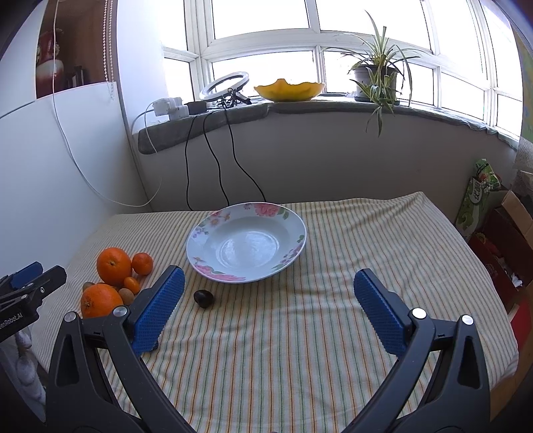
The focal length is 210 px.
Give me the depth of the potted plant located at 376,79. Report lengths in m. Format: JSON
{"value_m": 0.338}

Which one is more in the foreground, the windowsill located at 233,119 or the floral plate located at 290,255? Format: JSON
{"value": "floral plate"}

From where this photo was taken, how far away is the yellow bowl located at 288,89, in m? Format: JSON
{"value_m": 0.428}

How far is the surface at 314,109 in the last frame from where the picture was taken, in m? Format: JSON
{"value_m": 0.447}

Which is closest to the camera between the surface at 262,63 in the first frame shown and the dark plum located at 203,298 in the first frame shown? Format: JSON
{"value": "dark plum located at 203,298 in the first frame shown"}

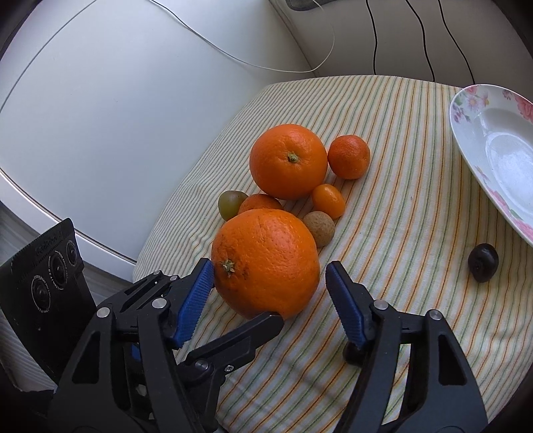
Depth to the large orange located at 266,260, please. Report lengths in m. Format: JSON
{"value_m": 0.100}

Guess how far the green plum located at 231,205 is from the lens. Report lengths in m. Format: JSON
{"value_m": 0.185}

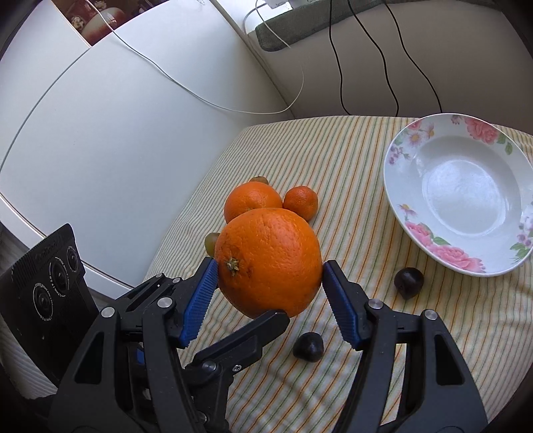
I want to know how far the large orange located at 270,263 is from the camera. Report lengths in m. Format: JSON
{"value_m": 0.098}

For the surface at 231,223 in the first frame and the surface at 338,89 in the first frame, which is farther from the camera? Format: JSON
{"value": "surface at 338,89 in the first frame"}

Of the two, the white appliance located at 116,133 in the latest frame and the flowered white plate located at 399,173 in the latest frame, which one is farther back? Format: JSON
{"value": "white appliance"}

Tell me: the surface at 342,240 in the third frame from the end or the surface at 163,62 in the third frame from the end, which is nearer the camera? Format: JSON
{"value": "surface at 342,240 in the third frame from the end"}

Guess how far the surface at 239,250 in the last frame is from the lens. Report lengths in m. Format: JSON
{"value_m": 0.105}

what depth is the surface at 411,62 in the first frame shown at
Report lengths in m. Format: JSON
{"value_m": 0.796}

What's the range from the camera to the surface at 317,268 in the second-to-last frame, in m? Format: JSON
{"value_m": 0.109}

